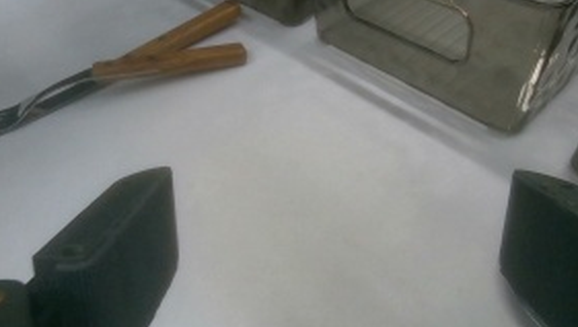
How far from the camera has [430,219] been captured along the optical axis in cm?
20.8

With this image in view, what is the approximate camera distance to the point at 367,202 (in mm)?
219

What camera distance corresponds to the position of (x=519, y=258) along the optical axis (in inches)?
3.58

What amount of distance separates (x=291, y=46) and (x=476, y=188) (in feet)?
0.528

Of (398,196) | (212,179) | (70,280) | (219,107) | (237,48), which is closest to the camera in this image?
(70,280)

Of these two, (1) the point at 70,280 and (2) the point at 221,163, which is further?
(2) the point at 221,163

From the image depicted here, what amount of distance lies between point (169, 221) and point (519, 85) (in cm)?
18.4

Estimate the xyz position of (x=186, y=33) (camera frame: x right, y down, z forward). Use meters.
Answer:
(-0.072, -0.092, 0.317)

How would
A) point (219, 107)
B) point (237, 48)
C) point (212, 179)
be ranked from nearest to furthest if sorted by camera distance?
point (212, 179) → point (219, 107) → point (237, 48)

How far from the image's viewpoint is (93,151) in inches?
10.47

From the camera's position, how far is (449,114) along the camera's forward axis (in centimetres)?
25.0

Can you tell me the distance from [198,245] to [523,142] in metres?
0.174

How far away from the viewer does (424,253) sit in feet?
0.647

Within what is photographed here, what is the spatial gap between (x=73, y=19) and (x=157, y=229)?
0.347 meters

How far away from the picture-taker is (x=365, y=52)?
0.914 ft

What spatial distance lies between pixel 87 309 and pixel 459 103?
0.223 meters

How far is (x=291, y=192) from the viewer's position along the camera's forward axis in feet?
0.751

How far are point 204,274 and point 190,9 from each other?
238 millimetres

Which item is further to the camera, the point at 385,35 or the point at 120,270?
the point at 385,35

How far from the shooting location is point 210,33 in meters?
0.328

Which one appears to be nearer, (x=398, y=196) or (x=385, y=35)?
(x=398, y=196)

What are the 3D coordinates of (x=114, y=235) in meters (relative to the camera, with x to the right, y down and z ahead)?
(-0.027, 0.011, 0.071)

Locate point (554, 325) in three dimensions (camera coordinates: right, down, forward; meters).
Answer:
(0.049, 0.030, 0.082)
